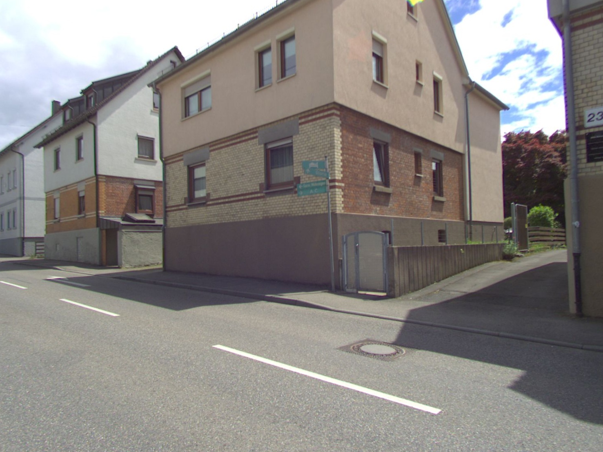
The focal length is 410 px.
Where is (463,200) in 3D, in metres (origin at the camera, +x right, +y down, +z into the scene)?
(6.63, -1.04, 17.20)

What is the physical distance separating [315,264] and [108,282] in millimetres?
7009

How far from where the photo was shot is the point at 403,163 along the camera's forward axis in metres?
13.4

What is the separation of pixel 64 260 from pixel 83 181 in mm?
5018

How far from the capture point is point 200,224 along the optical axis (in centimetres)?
1430

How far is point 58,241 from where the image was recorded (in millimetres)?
23941

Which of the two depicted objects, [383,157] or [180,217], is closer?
[383,157]

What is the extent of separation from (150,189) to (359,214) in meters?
15.1

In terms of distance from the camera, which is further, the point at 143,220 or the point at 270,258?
the point at 143,220

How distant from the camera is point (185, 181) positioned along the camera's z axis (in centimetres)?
1512

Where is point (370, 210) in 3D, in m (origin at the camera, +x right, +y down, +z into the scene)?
(1.95, -0.43, 11.75)

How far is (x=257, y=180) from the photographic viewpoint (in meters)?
12.4

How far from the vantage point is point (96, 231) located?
20241 mm

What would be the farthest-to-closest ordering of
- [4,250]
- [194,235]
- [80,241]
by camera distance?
1. [4,250]
2. [80,241]
3. [194,235]

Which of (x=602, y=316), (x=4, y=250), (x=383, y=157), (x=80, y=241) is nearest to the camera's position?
(x=602, y=316)

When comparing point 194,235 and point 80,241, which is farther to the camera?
point 80,241

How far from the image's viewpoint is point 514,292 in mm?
9307

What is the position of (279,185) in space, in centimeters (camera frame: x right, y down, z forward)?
(-64, -116, 1196)

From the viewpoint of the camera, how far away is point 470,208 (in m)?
17.4

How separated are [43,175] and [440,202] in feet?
98.2

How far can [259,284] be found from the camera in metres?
11.1

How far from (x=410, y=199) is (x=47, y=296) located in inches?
427

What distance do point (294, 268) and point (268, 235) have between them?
1.35 m
